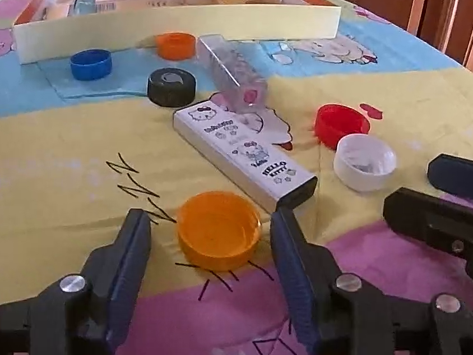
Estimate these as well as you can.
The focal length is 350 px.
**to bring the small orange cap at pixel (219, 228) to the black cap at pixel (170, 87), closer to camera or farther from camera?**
farther

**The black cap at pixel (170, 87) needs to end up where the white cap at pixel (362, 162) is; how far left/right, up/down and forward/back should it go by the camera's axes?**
9.9 centimetres to the right; 4.1 centimetres down; 4.1 centimetres back

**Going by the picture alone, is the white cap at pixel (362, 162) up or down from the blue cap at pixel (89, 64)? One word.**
down

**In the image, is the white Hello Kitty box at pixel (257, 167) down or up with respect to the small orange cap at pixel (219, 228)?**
up

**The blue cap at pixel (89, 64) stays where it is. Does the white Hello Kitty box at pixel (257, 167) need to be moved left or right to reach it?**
left

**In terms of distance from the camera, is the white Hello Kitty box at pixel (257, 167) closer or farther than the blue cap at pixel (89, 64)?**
closer

